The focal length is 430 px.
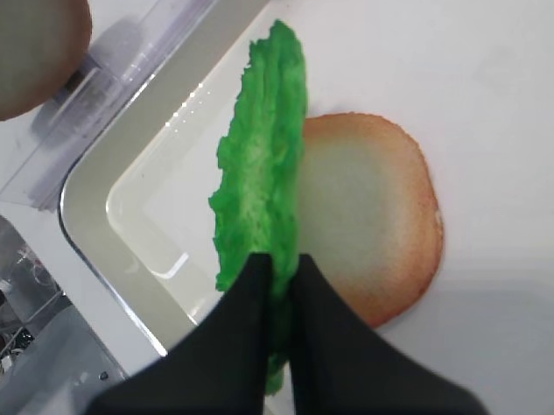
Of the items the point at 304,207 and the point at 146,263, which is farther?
the point at 146,263

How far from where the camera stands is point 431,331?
19.0 centimetres

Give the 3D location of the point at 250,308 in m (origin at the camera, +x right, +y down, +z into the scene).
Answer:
(-0.005, 0.021, 0.088)

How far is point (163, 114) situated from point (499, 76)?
0.168 m

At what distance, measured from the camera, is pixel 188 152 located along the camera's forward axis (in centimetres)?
23.2

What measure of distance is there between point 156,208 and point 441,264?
14.7cm

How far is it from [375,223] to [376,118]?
0.047 metres

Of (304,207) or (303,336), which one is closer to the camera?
(303,336)

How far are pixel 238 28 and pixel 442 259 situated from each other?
6.20 inches

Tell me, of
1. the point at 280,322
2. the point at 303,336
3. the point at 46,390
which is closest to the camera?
the point at 303,336

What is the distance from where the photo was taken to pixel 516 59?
0.193m

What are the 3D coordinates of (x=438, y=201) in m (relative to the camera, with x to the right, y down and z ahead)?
(0.074, -0.003, 0.195)

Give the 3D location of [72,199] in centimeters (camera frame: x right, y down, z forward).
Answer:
(-10.5, -0.4, 22.2)

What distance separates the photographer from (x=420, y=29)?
0.677 ft

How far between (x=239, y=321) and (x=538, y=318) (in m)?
0.153

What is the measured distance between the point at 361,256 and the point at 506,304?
0.064 meters

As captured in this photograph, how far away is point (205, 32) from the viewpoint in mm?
220

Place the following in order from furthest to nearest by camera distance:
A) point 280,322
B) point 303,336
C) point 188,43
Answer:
point 188,43, point 280,322, point 303,336

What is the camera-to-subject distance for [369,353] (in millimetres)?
71

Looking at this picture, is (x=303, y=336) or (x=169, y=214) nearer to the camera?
(x=303, y=336)

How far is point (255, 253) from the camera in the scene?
11.9 centimetres

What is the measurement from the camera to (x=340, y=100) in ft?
0.700

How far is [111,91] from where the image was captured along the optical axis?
24.1 cm
